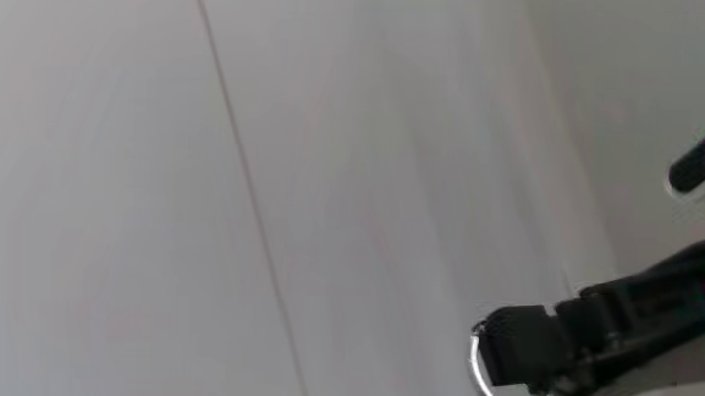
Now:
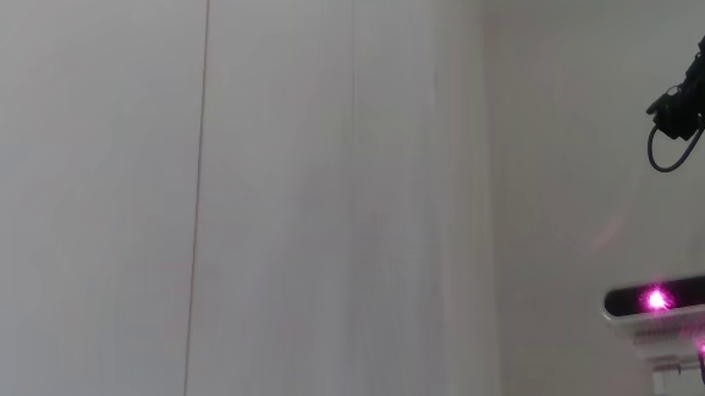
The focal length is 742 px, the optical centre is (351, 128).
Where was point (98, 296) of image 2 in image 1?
[163, 276]
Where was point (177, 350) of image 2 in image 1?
[270, 307]
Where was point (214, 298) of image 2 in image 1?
[293, 242]
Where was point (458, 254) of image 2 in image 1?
[534, 123]
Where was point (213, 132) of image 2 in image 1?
[234, 65]
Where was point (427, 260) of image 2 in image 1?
[503, 139]
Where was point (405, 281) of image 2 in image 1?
[487, 166]
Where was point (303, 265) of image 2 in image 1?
[377, 180]
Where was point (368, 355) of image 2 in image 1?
[472, 251]
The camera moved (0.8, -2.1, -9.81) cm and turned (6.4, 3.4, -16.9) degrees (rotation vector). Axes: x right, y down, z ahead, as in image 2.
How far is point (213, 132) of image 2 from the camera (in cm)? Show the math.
Match in image 1: (234, 65)
Lens distortion: small
With the camera's turn undone = (234, 65) rotated by (-6.4, -3.4, 16.9) degrees = (201, 109)
Parallax in y = 109 - 132 = -23 px
Pixels from centre = 109 - 128 = -19 px
Depth = (focal length * move down - pixels from centre * move ahead) / parallax = (742 * (-2.1) - (-19) * (-9.81)) / (-23) = (-1558.2 - 186.39) / (-23) = -1744.59 / (-23) = 75.9 cm
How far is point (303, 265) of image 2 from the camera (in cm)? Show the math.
Match in image 1: (377, 180)
Lens distortion: small
With the camera's turn undone = (377, 180) rotated by (-6.4, -3.4, 16.9) degrees = (305, 262)
Parallax in y = 262 - 265 = -3 px, too small to triangulate
Estimated depth ~ 88.8 cm
